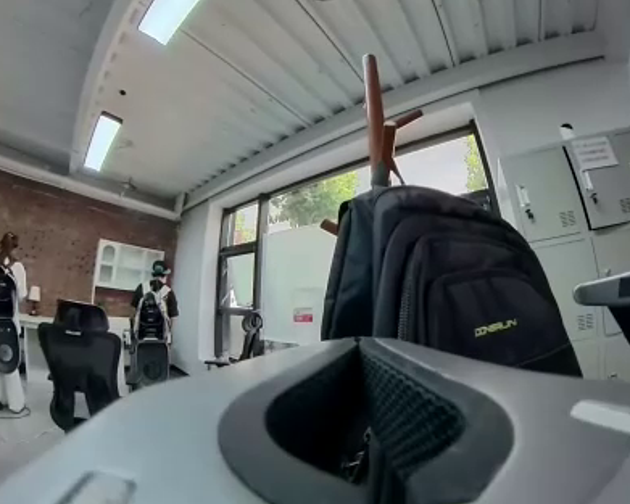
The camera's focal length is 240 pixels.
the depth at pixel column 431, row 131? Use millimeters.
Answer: Approximately 1899 millimeters
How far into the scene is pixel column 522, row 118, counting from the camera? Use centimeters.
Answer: Approximately 123 centimeters
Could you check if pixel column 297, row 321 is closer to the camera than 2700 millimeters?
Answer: Yes
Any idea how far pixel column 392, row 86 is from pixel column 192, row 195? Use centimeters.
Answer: Approximately 362 centimeters
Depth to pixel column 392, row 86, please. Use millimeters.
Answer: Approximately 1773 millimeters
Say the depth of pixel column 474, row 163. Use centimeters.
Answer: Approximately 171 centimeters
